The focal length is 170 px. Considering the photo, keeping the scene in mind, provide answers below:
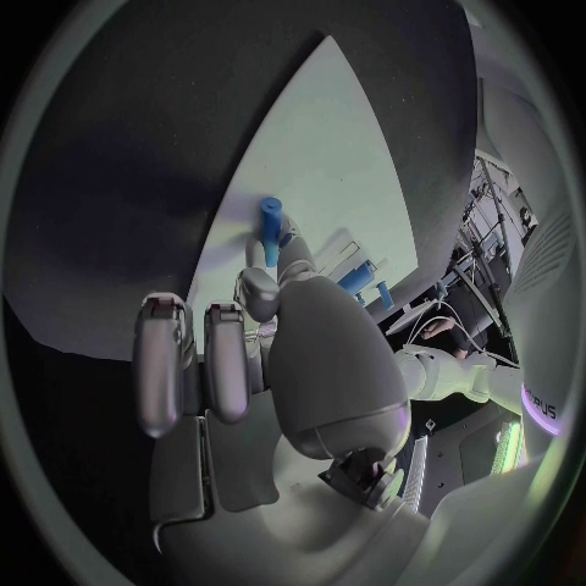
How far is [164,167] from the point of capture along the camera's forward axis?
68 millimetres

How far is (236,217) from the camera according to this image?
0.108 meters

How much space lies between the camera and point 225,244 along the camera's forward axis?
0.402ft

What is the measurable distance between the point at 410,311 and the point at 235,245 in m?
1.802

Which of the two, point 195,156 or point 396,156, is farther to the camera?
point 396,156

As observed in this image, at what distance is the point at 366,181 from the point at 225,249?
12.4 cm

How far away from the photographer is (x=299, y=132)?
0.251 feet

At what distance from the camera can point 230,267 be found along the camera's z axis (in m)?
0.144

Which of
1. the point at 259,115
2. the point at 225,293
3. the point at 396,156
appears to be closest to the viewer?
the point at 259,115

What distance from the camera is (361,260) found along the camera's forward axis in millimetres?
170

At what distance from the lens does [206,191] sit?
0.090m

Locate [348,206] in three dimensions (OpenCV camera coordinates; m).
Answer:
(0.052, -0.059, 0.129)

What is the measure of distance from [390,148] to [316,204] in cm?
7.1

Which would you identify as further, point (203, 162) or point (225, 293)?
point (225, 293)

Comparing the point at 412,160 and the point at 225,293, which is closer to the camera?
the point at 412,160

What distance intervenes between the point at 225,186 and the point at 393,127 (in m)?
0.125

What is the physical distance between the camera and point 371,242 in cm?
17.8

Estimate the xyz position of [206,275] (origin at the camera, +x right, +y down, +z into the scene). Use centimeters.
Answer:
(-7.6, -1.2, 14.1)

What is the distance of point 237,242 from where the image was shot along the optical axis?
12.5 centimetres

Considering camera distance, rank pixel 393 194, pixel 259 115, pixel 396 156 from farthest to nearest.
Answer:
1. pixel 393 194
2. pixel 396 156
3. pixel 259 115

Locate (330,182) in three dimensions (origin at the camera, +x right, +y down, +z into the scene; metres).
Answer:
(0.030, -0.064, 0.107)

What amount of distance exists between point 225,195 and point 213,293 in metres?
0.095

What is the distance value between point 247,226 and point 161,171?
6.7 cm
